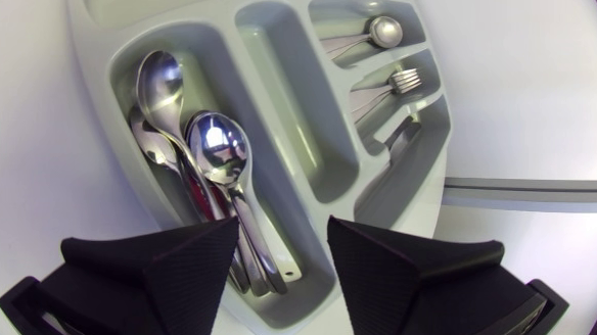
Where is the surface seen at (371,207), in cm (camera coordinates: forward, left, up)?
(20.8, -6.8, -3.8)

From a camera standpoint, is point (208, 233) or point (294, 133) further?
point (294, 133)

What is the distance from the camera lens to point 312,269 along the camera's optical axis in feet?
0.493

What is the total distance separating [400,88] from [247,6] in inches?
8.71

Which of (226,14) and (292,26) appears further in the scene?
(292,26)

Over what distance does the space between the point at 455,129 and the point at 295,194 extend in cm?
66.8

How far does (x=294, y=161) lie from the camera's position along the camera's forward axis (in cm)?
12.0

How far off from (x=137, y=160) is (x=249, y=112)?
0.190ft

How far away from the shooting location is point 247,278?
0.139 metres

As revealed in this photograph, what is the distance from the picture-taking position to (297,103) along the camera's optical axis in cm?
15.0

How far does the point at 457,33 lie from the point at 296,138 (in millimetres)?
581

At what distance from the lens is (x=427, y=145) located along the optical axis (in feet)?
0.860

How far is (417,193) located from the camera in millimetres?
204

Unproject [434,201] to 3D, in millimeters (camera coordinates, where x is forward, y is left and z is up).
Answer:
(396, -268, -68)

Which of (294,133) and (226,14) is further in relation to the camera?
(294,133)

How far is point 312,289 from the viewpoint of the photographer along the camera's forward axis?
0.147 meters

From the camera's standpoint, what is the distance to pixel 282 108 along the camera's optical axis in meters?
0.150

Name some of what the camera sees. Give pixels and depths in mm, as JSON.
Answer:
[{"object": "tray", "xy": [295, 102], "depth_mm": 150}]
